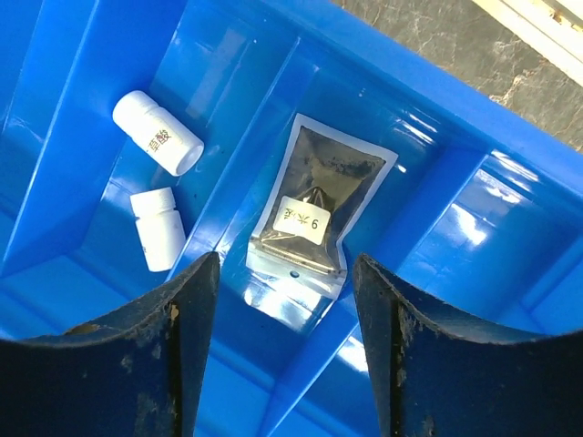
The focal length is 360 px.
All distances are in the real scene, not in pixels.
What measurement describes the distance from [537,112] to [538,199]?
4.4 centimetres

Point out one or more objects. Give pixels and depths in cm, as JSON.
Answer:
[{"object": "blue tray", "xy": [437, 114], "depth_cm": 11.5}]

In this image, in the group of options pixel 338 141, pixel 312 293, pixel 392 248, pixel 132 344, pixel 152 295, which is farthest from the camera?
pixel 312 293

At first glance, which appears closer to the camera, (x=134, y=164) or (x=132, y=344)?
(x=132, y=344)

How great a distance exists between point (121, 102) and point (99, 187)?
6.1 centimetres

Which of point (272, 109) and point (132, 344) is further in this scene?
point (272, 109)

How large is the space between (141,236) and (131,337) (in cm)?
14.4

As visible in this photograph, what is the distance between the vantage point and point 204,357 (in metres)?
0.125

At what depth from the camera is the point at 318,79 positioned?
18.8 cm

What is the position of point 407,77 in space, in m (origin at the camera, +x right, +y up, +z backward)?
(0.036, 0.043, -0.108)

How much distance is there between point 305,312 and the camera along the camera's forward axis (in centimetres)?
22.1

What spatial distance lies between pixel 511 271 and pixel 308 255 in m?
0.111

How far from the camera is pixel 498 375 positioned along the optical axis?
52 millimetres

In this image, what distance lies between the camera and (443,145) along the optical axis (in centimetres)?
18.1

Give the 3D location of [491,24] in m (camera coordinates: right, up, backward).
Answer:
(0.099, 0.096, -0.173)

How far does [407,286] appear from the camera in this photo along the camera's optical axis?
106mm

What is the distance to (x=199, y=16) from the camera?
19.2cm

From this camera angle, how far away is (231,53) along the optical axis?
0.635ft
